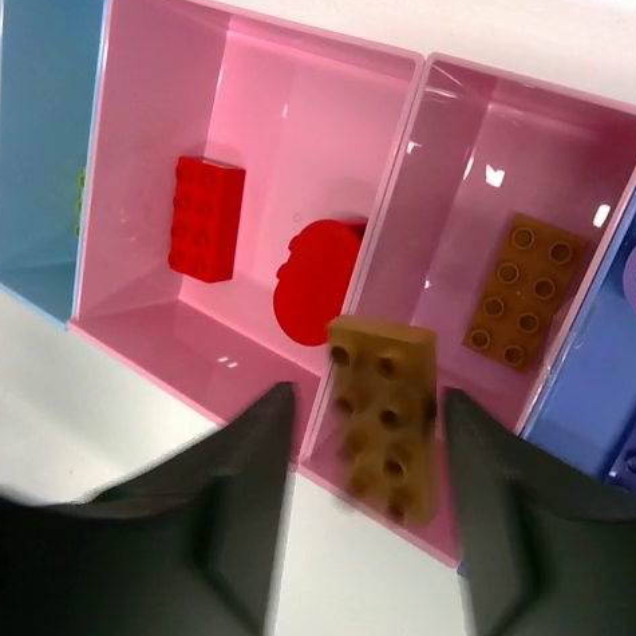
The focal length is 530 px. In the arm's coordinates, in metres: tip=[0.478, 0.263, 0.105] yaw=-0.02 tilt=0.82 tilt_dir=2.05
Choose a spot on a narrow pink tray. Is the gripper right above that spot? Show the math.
Narrow pink tray: at (501, 143)
Where the gripper would land: (365, 397)
Offset right in the image ≈ 0.010 m
Offset up in the image ≈ 0.085 m
Image right, in the arm's axes = (cos(yaw), sin(yaw)) = (cos(-0.02), sin(-0.02)) = (1.000, -0.020)
Image up, in the arm's axes = (-sin(yaw), cos(yaw)) = (0.020, 1.000)
Move = offset right · image right + offset up · image up = 0.010 · (1.000, -0.020) + 0.085 · (0.020, 1.000) = (0.012, 0.085) m
New position = tip + move = (0.478, 0.263) + (0.012, 0.085) = (0.490, 0.348) m
Distance to move = √(0.012² + 0.085²) = 0.086 m
Lined up (within 0.02 m)? 0.086 ≥ 0.02, so no
